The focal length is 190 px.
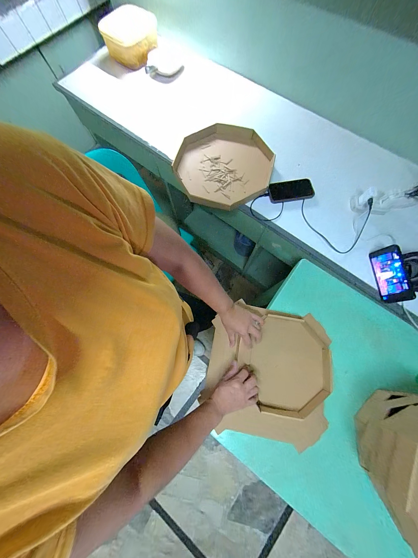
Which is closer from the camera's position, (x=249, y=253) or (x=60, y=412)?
(x=60, y=412)

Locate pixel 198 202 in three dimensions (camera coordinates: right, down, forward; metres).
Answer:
(-0.038, -0.279, 0.694)

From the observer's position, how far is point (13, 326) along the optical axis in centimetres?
13.1

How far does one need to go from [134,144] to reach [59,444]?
1.014 m

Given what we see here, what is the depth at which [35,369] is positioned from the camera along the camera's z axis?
145 millimetres

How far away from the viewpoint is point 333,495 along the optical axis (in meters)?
0.486

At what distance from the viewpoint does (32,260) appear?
0.438 ft

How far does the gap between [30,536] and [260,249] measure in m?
1.187

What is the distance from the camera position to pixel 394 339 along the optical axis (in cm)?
56.9

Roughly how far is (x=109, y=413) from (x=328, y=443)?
610 millimetres

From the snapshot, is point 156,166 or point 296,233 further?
point 156,166

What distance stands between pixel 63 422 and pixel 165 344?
0.112 m

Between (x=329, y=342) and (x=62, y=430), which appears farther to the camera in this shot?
(x=329, y=342)

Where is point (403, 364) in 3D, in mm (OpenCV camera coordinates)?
(560, 246, 547)

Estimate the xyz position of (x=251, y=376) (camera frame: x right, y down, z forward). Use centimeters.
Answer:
(11.0, 25.5, 49.6)

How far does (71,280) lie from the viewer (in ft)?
0.502

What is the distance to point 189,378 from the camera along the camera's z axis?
3.926ft

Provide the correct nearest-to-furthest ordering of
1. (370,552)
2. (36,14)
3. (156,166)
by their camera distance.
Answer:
(370,552)
(156,166)
(36,14)

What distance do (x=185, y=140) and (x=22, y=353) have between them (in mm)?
907

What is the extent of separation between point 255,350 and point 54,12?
219.6 cm

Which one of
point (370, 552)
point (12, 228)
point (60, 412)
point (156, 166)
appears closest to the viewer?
point (12, 228)

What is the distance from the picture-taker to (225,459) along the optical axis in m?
1.069

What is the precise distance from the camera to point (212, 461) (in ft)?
3.503
